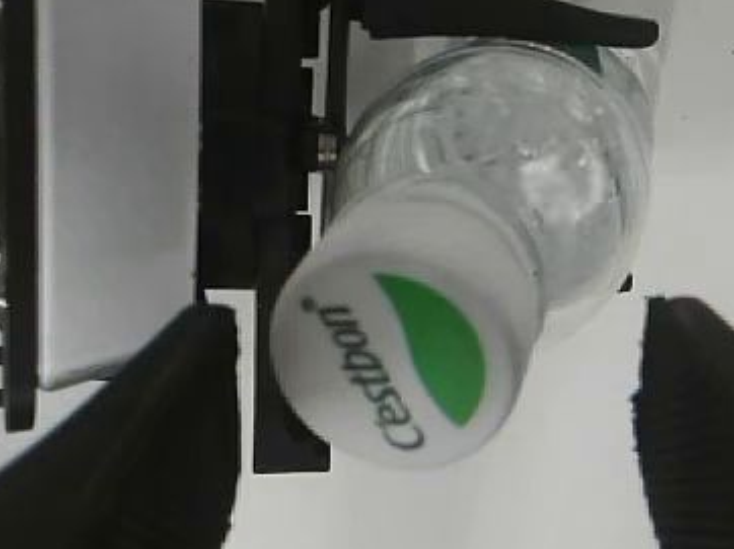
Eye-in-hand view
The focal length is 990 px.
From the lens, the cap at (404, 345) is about 5 inches away.
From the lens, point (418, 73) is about 7 inches away.
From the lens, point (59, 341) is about 6 inches away.
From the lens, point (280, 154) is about 8 inches away.
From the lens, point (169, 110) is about 6 inches away.
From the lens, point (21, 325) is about 6 inches away.
